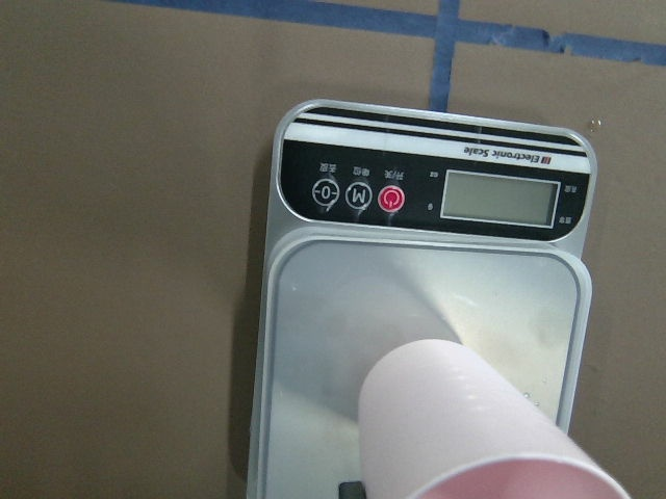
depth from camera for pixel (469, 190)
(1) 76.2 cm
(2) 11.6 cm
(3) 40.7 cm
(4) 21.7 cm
(4)
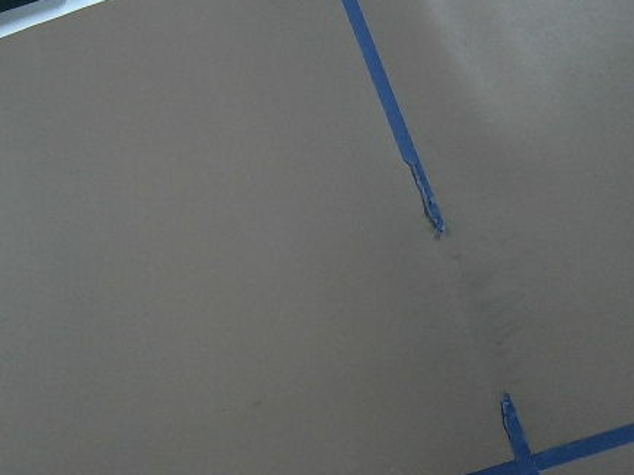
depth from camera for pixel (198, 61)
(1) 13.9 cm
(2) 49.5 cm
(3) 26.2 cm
(2)
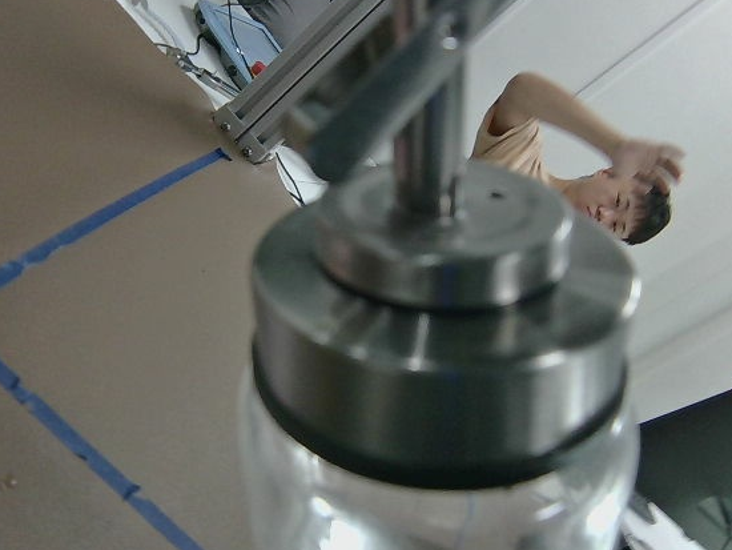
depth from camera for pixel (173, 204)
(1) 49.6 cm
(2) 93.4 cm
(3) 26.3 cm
(1)
